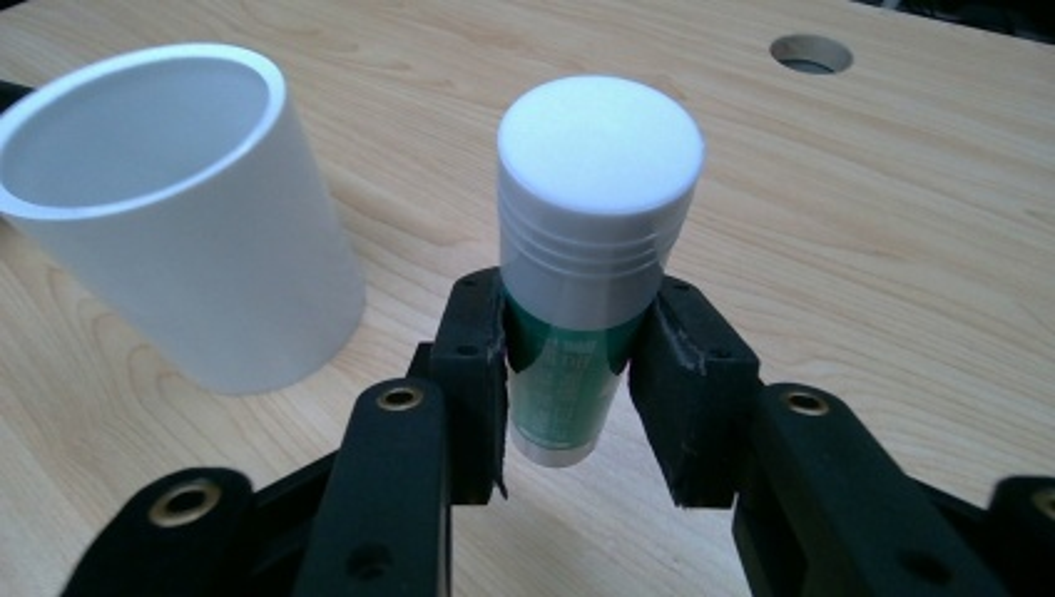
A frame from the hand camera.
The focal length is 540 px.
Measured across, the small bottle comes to 24mm.
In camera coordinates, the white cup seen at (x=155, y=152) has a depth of 196mm.
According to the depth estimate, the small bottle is 71mm from the camera.
